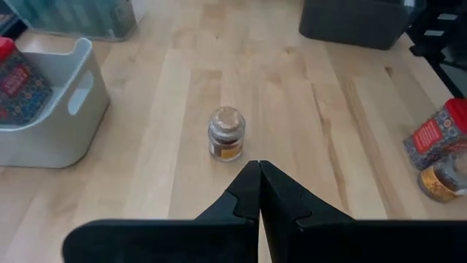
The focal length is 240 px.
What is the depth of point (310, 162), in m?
0.287
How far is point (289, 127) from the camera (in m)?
0.317
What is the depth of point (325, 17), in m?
0.411
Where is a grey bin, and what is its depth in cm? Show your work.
Pixel: (365, 23)
Opposite edges: (300, 24), (408, 24)
Span in the image = 408 - 300 = 108 px
Actual span: about 18.1 cm
Depth = focal length * actual span / span in the image = 240 * 18.1 / 108 = 40.2 cm
